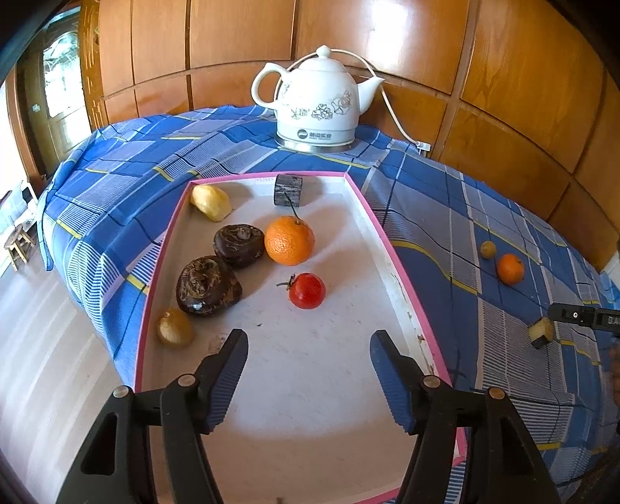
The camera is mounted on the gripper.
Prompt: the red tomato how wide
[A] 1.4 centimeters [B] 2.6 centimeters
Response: [B]

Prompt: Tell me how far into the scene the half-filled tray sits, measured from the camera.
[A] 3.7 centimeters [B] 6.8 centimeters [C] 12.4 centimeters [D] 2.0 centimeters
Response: [C]

